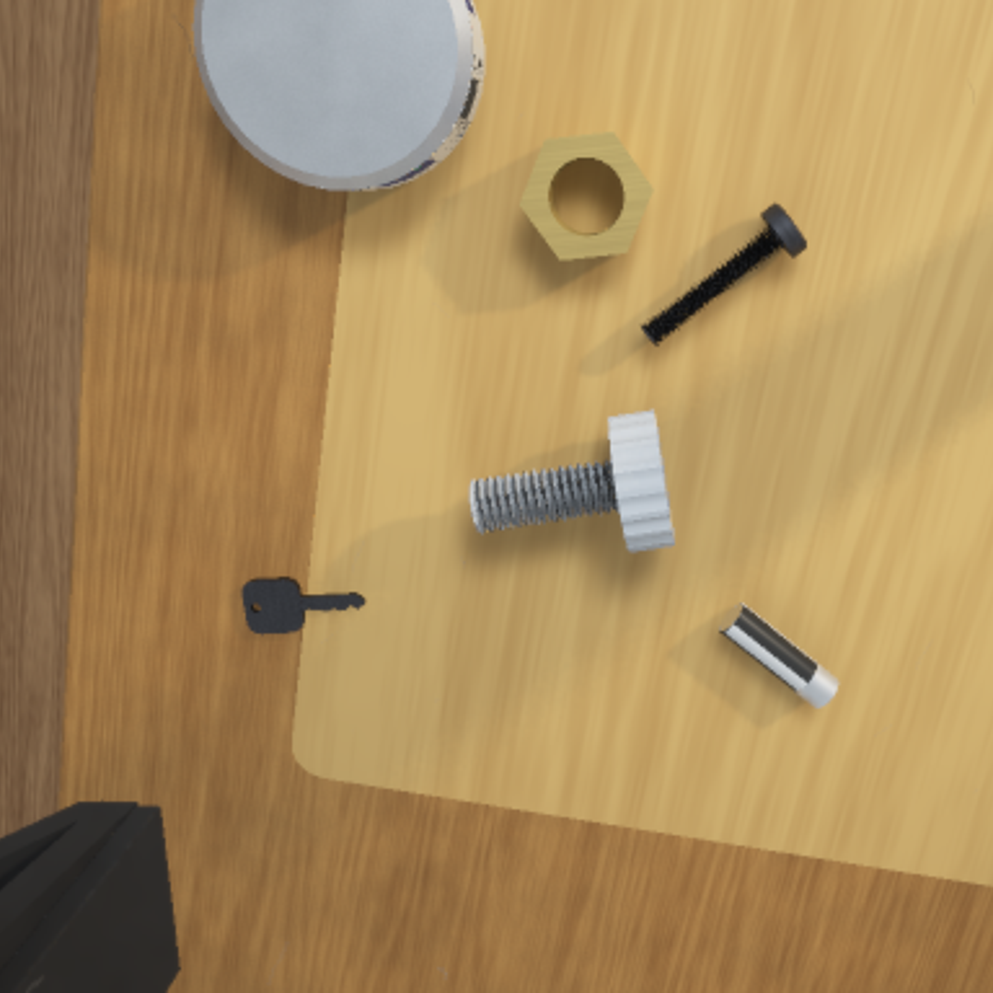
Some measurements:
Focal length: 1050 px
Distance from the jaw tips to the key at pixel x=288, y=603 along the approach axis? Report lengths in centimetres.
30.7 cm
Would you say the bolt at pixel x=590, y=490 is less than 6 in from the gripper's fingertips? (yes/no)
No
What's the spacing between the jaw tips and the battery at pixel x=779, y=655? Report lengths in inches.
12.7 in
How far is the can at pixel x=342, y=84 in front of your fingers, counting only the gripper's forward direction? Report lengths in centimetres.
27.3 cm
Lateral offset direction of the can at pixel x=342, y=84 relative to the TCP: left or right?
Left
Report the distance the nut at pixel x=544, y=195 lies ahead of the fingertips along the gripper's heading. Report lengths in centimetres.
28.8 cm
